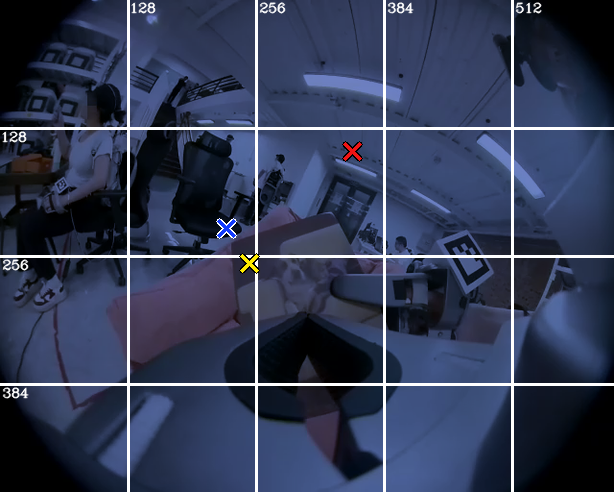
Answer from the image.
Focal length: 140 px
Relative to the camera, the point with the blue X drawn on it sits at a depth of 111cm.
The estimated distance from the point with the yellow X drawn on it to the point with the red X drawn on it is 460cm.
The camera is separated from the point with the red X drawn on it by 363cm.
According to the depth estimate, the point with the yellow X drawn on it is 17cm from the camera.
